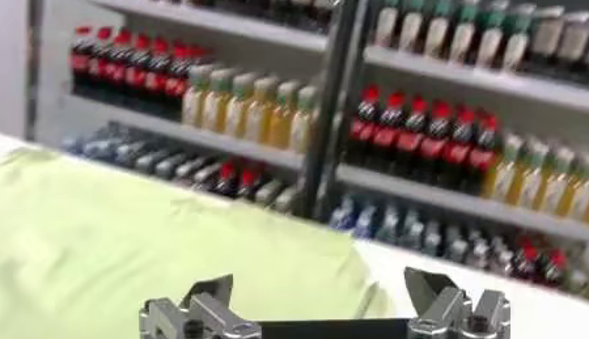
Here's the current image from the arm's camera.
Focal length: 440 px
Along the viewing axis, the spot at (491, 45) lies beyond the spot at (562, 338) by 515 mm.
Measured from the camera, the spot at (528, 13) is 848 mm away.
The spot at (568, 97) has a depth from the camera of 807 mm.
Judging by eye, the spot at (570, 325) is 353 mm from the camera.
The vector from the spot at (562, 338) to the spot at (568, 97) has a length of 624 mm.
distance from the spot at (570, 325) to the spot at (528, 13) is roughly 700 mm
